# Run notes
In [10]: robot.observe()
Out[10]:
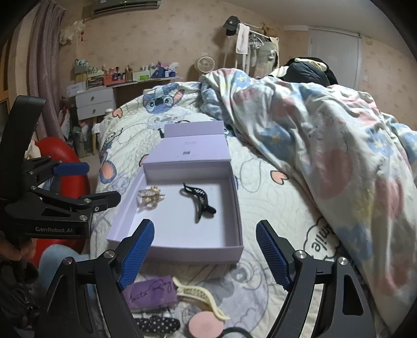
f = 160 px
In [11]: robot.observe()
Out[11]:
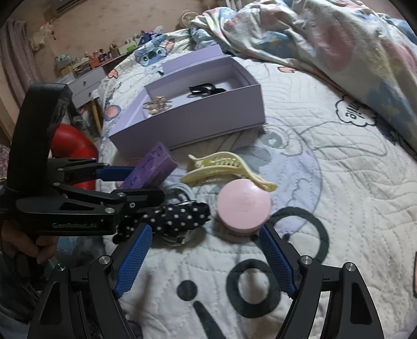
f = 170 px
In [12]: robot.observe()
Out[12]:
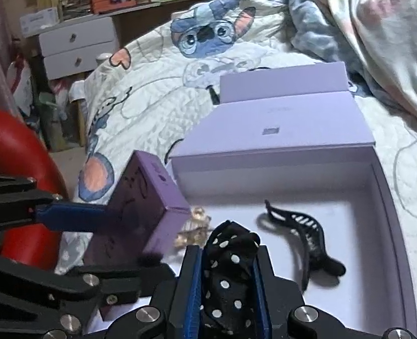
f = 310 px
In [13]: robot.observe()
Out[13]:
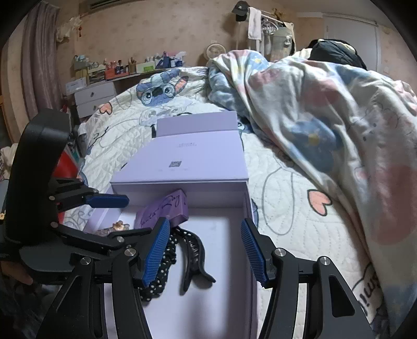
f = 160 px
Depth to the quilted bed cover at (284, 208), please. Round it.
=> roughly 0.23 m
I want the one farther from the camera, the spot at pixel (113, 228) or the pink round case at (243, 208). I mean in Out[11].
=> the pink round case at (243, 208)
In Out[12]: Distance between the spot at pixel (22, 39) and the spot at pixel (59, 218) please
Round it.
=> roughly 1.87 m
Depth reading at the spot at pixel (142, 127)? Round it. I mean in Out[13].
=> roughly 0.47 m
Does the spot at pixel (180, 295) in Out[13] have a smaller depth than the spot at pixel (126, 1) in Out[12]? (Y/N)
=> Y
